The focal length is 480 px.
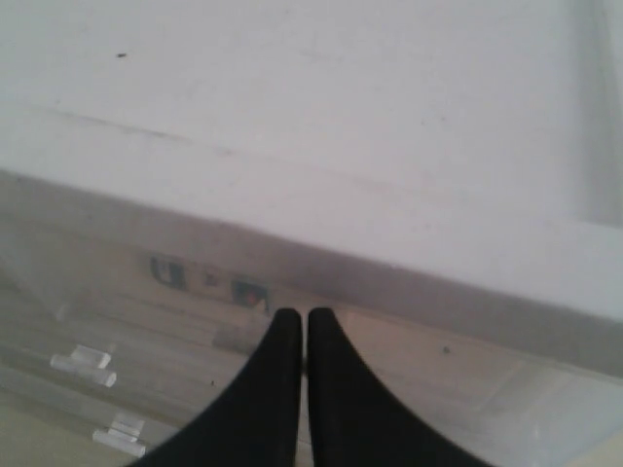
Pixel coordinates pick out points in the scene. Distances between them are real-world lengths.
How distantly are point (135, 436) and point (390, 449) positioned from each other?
26.4cm

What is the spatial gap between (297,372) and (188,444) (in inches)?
1.21

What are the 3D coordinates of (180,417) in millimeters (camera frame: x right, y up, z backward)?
(-75, -119, -281)

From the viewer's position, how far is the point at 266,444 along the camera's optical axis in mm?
63

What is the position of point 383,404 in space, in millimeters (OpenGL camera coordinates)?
(11, -30, -76)

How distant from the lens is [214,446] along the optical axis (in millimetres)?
63

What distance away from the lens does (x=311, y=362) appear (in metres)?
0.094

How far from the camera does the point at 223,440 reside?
65 mm

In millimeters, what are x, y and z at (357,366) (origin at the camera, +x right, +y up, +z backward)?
(9, -28, -88)

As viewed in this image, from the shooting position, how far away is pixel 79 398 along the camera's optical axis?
293mm

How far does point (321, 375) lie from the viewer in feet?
0.280

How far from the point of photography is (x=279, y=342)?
0.096 m

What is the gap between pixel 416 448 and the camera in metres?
0.063

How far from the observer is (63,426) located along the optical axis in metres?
0.285
